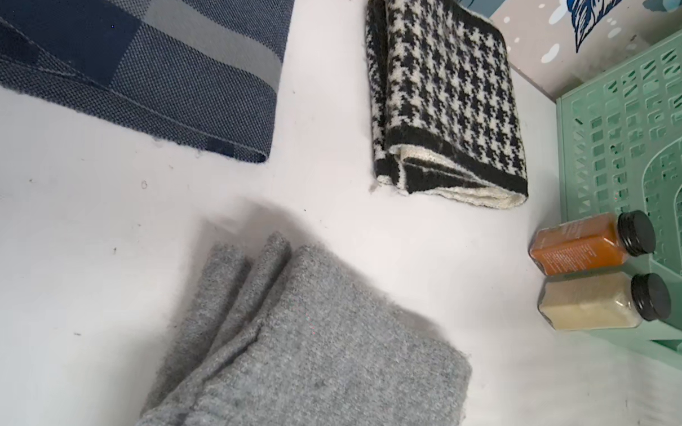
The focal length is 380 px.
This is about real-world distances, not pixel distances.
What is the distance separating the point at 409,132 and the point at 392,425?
224mm

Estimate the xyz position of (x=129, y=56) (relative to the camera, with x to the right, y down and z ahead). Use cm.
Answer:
(-14.8, -10.1, 26.2)

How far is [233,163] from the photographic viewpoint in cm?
29.9

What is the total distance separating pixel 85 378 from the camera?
0.686 feet

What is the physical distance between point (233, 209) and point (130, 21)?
14.1 cm

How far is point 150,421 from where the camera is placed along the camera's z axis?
0.180m

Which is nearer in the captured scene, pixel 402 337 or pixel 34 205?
pixel 34 205

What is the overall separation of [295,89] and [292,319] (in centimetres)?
20.6

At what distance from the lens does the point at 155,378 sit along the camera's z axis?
22.8cm

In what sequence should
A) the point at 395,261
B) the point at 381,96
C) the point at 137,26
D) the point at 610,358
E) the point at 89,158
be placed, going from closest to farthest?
the point at 89,158
the point at 137,26
the point at 395,261
the point at 381,96
the point at 610,358

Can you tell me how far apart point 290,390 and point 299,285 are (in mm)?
60

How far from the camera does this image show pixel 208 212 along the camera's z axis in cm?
27.8

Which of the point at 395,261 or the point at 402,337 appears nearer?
the point at 402,337

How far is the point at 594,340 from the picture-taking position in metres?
0.493

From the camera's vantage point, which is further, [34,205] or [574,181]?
[574,181]

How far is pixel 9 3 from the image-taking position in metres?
0.223

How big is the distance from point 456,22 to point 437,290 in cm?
27.9

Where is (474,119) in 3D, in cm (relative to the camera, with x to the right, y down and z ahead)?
(13.6, -8.9, 41.1)

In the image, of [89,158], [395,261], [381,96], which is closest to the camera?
[89,158]

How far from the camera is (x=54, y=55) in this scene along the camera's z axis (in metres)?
0.236

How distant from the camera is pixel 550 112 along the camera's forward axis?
1.929 feet

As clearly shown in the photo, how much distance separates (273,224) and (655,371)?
1.937 ft

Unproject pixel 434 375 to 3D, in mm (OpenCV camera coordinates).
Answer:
(71, 117, 289)
